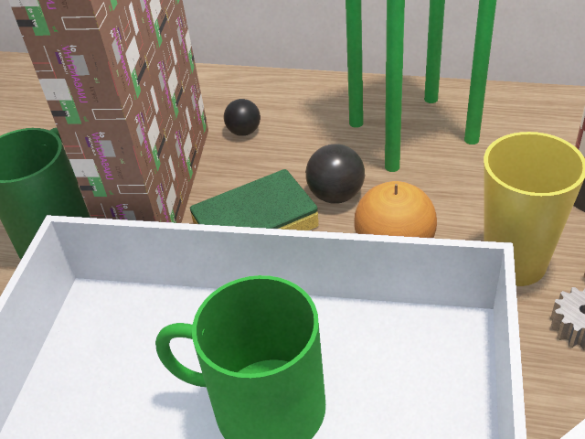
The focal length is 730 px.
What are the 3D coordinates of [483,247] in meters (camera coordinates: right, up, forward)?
(0.144, -0.021, 0.549)

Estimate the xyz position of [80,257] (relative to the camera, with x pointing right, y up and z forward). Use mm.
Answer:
(-185, -33, 636)

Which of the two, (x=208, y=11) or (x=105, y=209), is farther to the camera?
(x=208, y=11)

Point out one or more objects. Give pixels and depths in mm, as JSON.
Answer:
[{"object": "cup", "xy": [529, 210], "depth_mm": 541}, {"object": "sponge", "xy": [260, 206], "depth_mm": 673}, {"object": "mug", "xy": [250, 344], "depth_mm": 555}, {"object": "gear", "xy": [583, 318], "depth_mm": 559}]

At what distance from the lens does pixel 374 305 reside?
0.61m

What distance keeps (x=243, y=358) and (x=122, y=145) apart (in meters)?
0.19

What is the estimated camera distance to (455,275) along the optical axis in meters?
0.57

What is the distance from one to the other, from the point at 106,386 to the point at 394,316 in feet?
0.78

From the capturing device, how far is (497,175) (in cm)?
59.5

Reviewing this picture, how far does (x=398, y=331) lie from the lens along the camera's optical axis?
587mm

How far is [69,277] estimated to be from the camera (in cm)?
64.5

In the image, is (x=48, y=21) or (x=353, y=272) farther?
(x=353, y=272)

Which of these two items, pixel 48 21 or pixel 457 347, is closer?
pixel 48 21

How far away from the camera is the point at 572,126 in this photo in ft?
2.50

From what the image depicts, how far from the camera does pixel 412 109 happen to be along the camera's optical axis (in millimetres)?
804

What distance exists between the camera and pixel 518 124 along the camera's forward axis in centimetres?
77.0

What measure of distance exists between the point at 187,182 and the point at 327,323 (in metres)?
0.22

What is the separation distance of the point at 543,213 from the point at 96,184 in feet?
1.16
